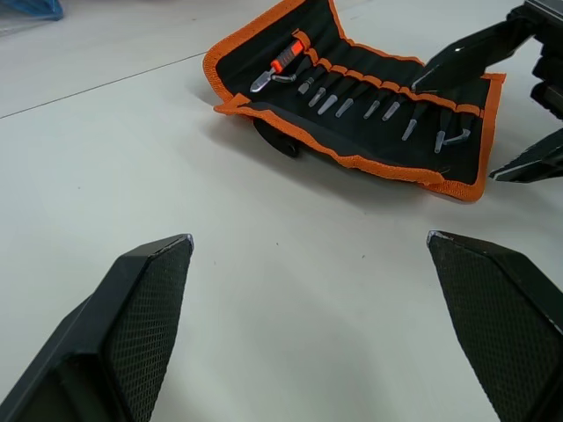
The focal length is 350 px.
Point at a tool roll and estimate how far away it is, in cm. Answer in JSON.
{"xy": [332, 94], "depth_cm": 26.5}
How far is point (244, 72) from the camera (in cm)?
25.7
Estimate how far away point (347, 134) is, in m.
0.237
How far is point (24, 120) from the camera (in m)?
0.205
